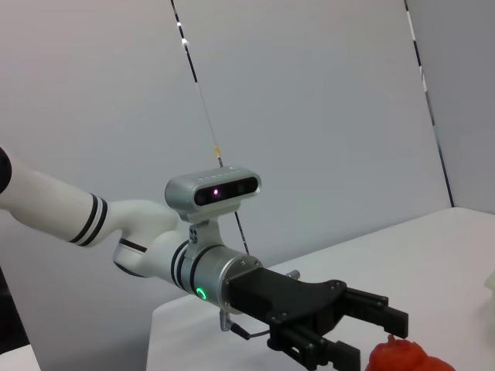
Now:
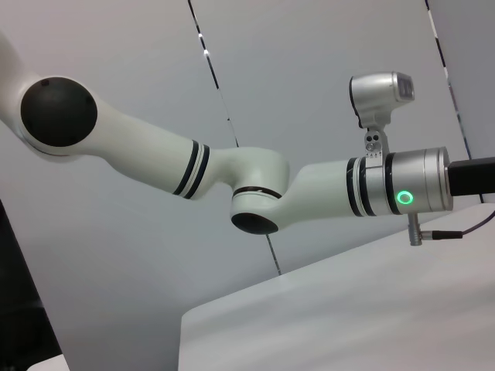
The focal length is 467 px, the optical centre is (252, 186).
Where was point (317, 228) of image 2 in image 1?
[291, 225]
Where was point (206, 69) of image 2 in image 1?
[185, 63]
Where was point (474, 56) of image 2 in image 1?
[450, 60]
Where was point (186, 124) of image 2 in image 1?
[162, 117]
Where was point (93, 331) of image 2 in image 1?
[62, 323]
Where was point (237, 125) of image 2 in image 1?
[214, 120]
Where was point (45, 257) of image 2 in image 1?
[14, 248]
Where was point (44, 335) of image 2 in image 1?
[14, 323]
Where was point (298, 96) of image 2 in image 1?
[277, 93]
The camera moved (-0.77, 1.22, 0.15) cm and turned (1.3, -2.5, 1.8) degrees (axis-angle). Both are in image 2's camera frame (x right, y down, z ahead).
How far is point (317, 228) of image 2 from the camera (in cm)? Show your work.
In image 1: (291, 225)
Lens distortion: small
With the camera's turn undone = (291, 225) rotated by (-1.3, 2.5, -1.8) degrees = (313, 234)
Shift in y = 234 − 228 = 6 px, too small to triangulate
Estimated depth ≈ 86.9 cm
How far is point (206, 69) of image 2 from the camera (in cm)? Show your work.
In image 1: (185, 63)
Lens distortion: small
With the camera's turn undone = (185, 63) rotated by (-1.3, 2.5, -1.8) degrees = (202, 77)
Shift in y = 77 − 69 = 8 px, too small to triangulate
Estimated depth ≈ 81.7 cm
